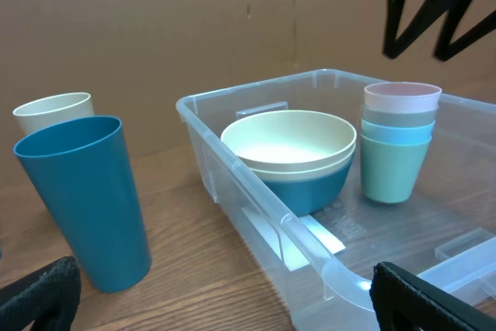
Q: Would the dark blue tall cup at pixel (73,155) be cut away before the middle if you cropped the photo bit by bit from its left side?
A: yes
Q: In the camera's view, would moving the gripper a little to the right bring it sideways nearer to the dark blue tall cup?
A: no
